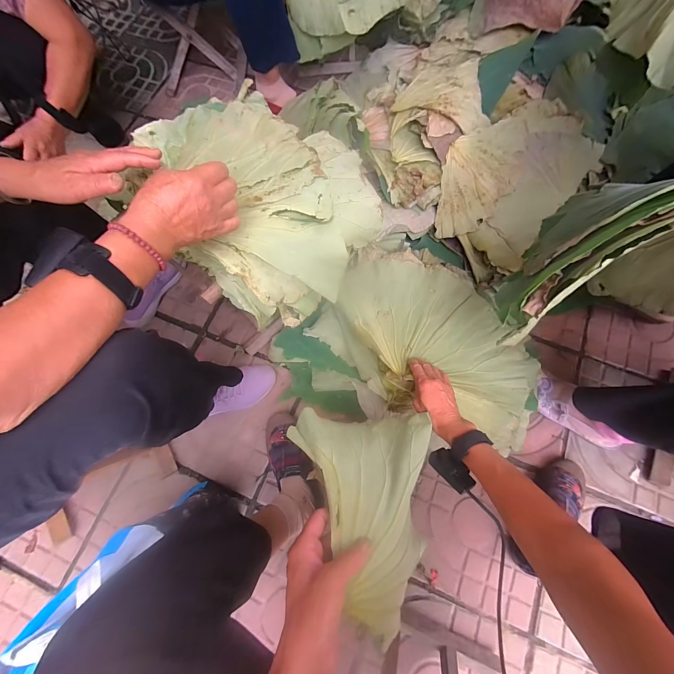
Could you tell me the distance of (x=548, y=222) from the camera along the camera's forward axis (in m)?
0.557

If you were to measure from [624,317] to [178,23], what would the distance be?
1487 millimetres

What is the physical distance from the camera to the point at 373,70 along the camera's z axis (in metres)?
0.935

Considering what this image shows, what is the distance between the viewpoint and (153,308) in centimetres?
74.7

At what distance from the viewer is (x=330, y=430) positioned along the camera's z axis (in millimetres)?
444

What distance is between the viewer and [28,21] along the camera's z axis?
1.923 ft

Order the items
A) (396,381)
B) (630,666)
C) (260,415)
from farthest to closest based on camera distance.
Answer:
(260,415)
(396,381)
(630,666)

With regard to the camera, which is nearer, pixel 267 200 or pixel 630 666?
pixel 630 666

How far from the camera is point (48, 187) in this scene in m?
0.349

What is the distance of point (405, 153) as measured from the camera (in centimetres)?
75.9

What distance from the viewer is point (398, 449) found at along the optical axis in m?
0.439

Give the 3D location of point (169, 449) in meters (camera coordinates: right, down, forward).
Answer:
(-0.382, 0.256, 0.654)

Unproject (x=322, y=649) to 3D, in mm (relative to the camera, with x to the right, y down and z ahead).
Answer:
(-12, 252, 232)

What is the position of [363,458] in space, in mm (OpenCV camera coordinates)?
(37, 171, 403)

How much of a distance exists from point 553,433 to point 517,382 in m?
0.175

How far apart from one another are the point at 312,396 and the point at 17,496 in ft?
1.640

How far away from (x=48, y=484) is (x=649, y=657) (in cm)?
52.7

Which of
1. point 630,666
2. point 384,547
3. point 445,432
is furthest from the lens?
point 445,432

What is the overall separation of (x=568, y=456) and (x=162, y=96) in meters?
1.602

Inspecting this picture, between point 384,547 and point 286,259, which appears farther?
point 286,259

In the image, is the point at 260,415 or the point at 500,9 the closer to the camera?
the point at 260,415

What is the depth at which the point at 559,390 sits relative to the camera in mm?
640

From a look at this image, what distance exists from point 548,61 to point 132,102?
1293mm
